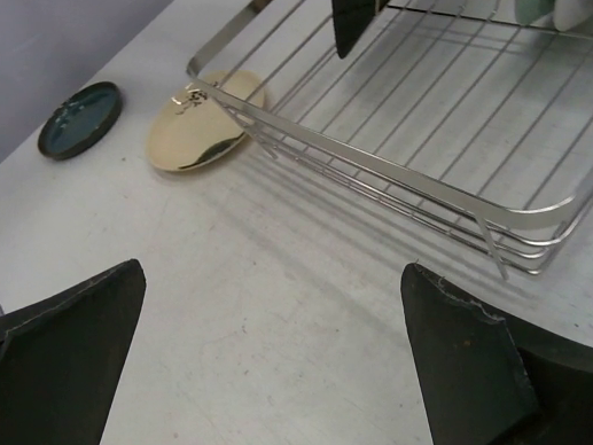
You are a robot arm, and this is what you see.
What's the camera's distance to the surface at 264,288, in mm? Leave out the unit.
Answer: 355
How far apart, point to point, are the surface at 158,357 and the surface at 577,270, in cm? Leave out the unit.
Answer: 30.3
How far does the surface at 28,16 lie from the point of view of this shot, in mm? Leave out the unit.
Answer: 666
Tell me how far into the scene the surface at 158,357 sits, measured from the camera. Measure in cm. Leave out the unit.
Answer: 35.6
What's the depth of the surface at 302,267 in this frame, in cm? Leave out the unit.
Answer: 35.1
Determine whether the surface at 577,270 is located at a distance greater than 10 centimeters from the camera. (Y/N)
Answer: Y
